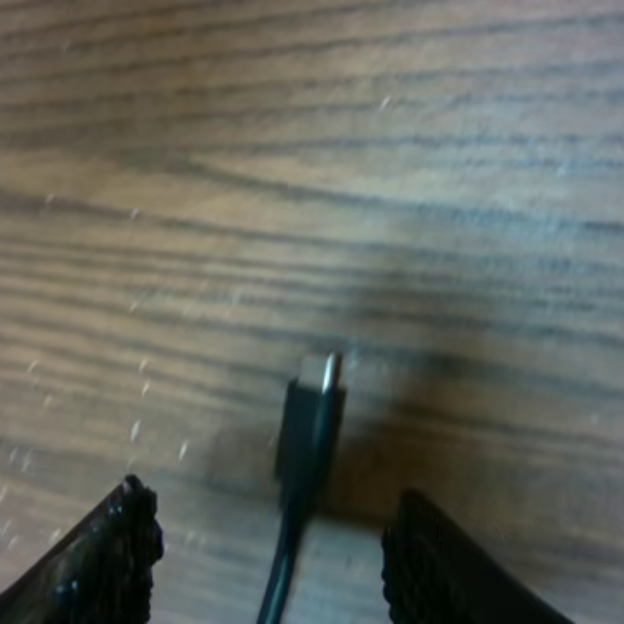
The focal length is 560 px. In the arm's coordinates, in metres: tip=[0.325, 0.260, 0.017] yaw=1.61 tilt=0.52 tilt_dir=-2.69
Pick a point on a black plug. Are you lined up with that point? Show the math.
Black plug: at (309, 427)
Where the gripper would land: (311, 476)
Gap right in the image ≈ -0.001 m
Gap up in the image ≈ 0.011 m
Image right, in the arm's axes = (cos(yaw), sin(yaw)) = (cos(1.61), sin(1.61)) = (-0.039, 0.999)
Image up, in the arm's axes = (-sin(yaw), cos(yaw)) = (-0.999, -0.039)
Move = gap right * image right + gap up * image up = -0.001 * (-0.039, 0.999) + 0.011 * (-0.999, -0.039) = (-0.011, -0.001) m
New position = tip + move = (0.325, 0.260) + (-0.011, -0.001) = (0.314, 0.259) m
Distance to move = sqrt((-0.011)^2 + (-0.001)^2) = 0.011 m
Lined up (within 0.02 m)? 0.011 < 0.02, so yes
